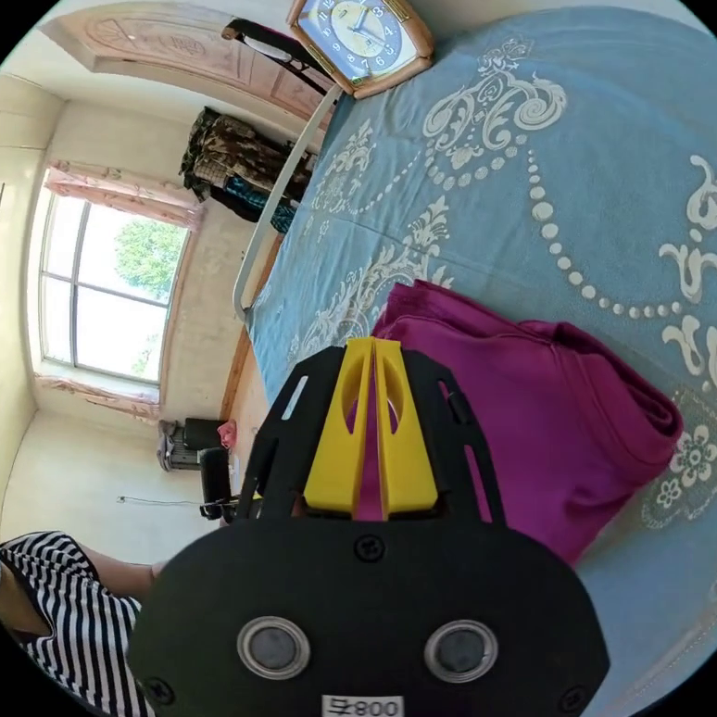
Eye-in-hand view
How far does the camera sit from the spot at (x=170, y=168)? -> 1702 millimetres.
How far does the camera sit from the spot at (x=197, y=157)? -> 1308 millimetres.
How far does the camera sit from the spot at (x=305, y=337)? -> 493 millimetres.
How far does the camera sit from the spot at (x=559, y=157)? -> 153 millimetres.
